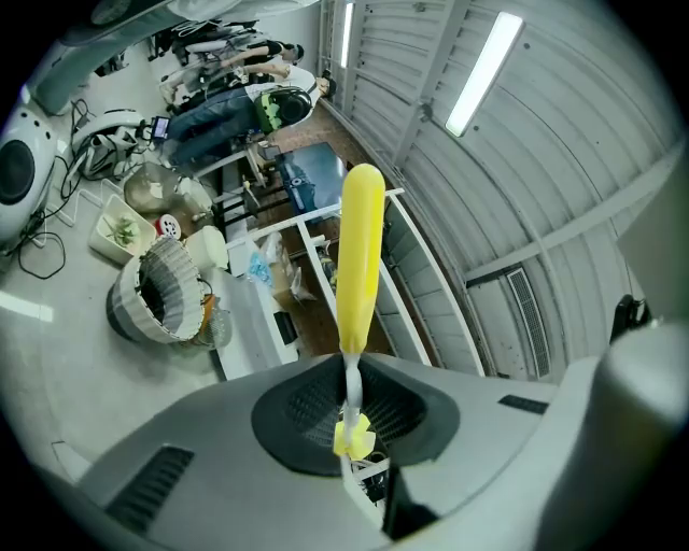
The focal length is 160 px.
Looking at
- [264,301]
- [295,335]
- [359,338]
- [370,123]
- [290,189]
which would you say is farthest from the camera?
[370,123]

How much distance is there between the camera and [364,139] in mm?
2456

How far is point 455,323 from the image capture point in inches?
47.54

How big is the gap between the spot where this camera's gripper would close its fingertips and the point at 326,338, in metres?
1.65

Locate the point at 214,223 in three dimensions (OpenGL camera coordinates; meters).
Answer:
(-1.565, 0.601, -1.581)

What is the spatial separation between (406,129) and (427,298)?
2.25 metres

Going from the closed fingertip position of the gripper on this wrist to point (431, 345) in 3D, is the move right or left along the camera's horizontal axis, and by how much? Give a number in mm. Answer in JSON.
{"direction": "right", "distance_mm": 957}

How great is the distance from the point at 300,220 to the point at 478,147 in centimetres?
199.3

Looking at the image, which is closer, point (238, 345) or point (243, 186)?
point (238, 345)

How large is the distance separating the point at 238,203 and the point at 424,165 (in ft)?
8.41

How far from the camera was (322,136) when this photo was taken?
2.57 metres

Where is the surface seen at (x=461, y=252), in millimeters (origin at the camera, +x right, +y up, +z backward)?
(1625, 303, -2022)

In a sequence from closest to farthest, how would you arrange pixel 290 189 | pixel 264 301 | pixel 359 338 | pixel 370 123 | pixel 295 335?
pixel 359 338 < pixel 264 301 < pixel 295 335 < pixel 290 189 < pixel 370 123

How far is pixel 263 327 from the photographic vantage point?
1511 millimetres

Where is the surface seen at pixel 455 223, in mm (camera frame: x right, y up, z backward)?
(1500, 694, -1940)

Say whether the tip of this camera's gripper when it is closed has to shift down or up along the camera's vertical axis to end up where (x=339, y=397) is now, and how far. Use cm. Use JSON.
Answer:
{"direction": "down", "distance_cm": 3.1}

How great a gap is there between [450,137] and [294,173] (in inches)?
75.98

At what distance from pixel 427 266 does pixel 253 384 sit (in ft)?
4.83

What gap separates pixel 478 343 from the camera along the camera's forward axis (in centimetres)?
169.3

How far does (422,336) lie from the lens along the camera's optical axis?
168.3cm

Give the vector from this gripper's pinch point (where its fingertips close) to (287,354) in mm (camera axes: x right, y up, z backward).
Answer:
(-395, -483, -868)

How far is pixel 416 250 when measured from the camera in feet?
4.61

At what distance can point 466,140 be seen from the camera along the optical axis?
1.21 meters

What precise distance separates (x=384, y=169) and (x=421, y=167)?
571 mm

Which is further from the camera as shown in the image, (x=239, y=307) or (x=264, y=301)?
(x=239, y=307)

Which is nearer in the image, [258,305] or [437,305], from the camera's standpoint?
[437,305]

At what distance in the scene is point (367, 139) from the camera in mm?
2608
